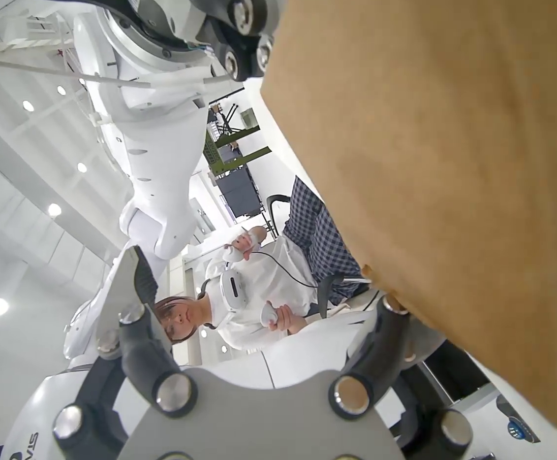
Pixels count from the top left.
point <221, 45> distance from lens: 7.6 centimetres
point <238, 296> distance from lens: 82.3 centimetres
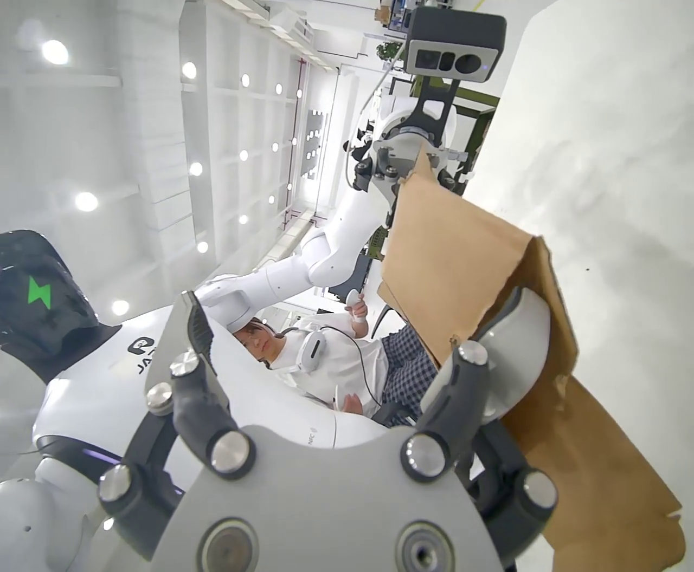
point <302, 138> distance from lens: 673.7 centimetres
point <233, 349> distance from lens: 46.2 centimetres
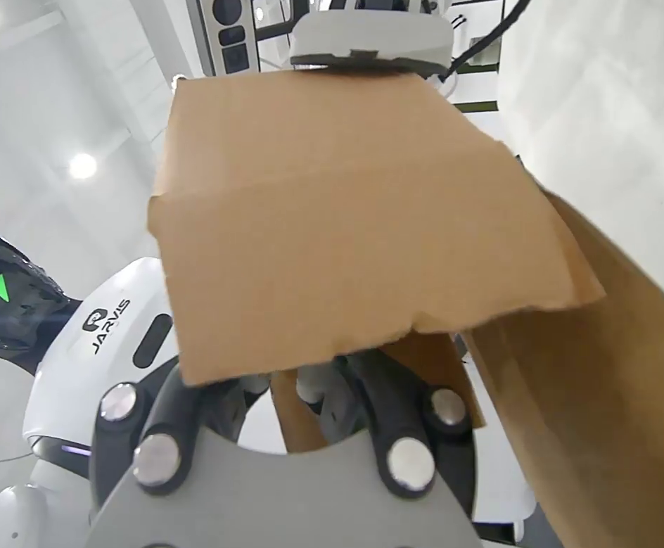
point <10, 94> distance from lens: 292.0 centimetres
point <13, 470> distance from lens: 329.0 centimetres
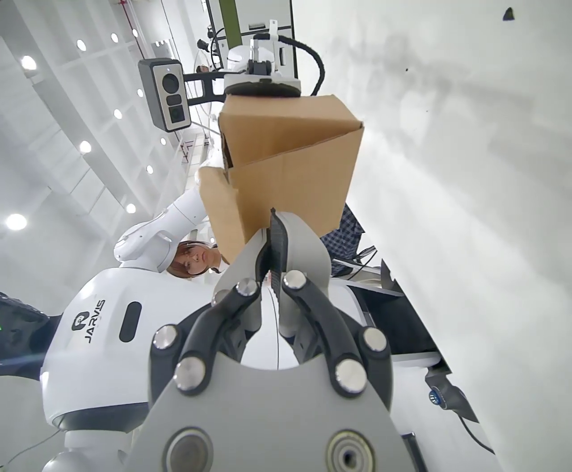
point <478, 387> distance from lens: 18.5 centimetres
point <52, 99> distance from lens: 341.4 centimetres
